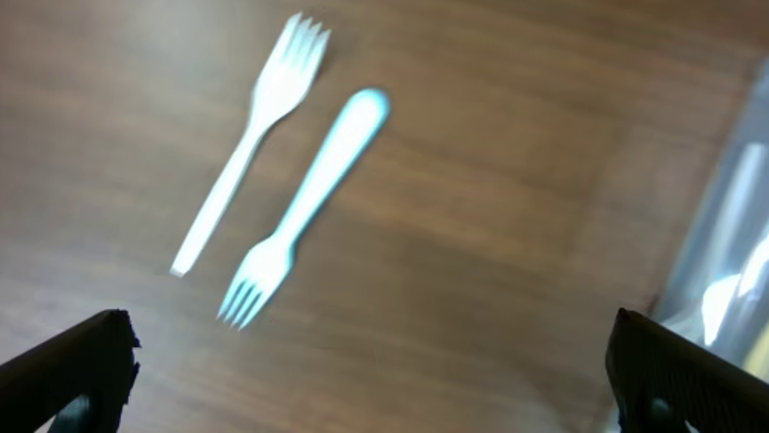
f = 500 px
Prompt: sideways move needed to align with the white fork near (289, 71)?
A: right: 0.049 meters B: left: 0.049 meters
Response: B

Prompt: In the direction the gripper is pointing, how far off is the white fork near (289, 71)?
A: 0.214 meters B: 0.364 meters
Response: A

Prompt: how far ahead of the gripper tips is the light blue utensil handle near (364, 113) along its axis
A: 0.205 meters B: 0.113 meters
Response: A

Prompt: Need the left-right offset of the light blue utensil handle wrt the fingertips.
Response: left: 0.005 meters

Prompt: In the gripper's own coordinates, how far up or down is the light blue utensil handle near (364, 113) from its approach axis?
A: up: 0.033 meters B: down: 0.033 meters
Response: B

